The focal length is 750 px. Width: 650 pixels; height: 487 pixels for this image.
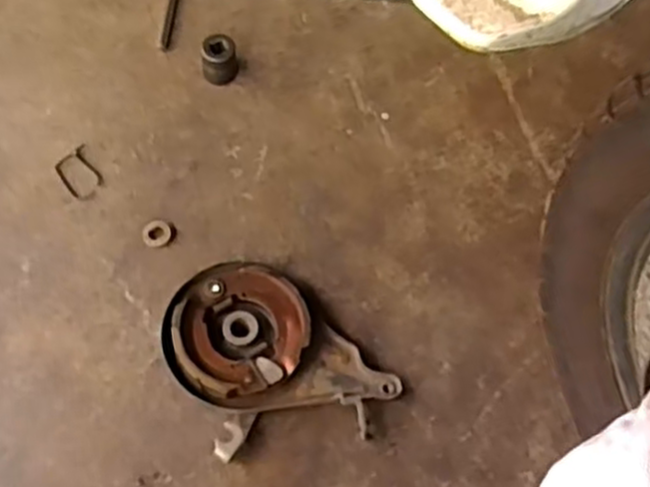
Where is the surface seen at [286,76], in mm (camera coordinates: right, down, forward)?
(-38, -164, 735)

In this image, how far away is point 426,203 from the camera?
683 millimetres

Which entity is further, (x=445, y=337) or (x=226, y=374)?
(x=445, y=337)

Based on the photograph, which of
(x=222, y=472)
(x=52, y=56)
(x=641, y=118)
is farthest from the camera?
(x=52, y=56)

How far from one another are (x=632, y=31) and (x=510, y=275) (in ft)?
1.08

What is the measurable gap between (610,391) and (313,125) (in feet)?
1.14

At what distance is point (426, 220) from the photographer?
2.211 ft

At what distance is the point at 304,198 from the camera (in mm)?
678

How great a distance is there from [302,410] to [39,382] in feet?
0.68

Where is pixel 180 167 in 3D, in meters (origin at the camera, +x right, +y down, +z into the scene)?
(-0.131, -0.069, 0.675)

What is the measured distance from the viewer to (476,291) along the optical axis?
0.65 meters

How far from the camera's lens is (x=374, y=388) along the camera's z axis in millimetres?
596

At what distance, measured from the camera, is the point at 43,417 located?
0.57 metres

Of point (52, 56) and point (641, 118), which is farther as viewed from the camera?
point (52, 56)

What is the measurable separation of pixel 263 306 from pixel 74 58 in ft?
1.07

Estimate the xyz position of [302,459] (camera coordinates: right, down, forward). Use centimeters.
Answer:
(-1.8, 16.5, 57.5)

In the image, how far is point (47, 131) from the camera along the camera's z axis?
67.8 cm

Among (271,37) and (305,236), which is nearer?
(305,236)

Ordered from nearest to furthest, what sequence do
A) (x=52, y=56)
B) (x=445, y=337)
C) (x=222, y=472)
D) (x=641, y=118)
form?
(x=641, y=118) → (x=222, y=472) → (x=445, y=337) → (x=52, y=56)

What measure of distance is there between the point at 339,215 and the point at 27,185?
10.93 inches

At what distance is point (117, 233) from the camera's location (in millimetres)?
642

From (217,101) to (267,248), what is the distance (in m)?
0.16

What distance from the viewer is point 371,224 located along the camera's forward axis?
2.200 feet
